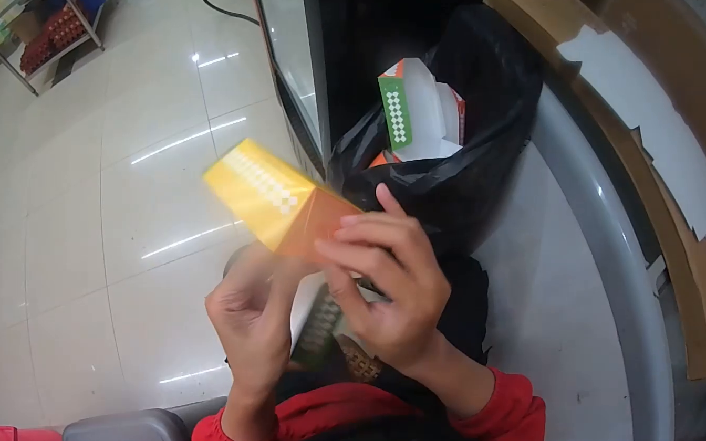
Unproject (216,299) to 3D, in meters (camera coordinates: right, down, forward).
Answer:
(-0.088, 0.051, 0.193)

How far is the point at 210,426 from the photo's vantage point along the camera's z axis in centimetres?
26.9

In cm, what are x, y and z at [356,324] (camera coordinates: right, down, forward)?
(0.4, 6.7, 20.5)

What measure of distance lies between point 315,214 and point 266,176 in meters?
0.042

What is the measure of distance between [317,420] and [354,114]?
20.13 inches

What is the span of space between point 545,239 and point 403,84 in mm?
299

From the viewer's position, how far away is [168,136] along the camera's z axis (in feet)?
4.359

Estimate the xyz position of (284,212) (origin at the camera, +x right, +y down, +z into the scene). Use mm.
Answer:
(-42, -5, 194)

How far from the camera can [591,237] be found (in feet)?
1.084

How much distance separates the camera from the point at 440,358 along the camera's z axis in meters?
0.248

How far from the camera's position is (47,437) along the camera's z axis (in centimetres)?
53.5

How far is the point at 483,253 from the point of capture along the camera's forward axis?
0.615 meters

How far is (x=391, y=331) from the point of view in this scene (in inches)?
7.78

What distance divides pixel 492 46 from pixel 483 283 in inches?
17.17

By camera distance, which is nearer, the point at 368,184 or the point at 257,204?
the point at 257,204

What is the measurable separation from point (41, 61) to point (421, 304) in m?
2.609

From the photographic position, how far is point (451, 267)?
635mm

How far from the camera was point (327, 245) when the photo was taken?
7.66 inches

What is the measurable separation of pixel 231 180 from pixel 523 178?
1.327 feet
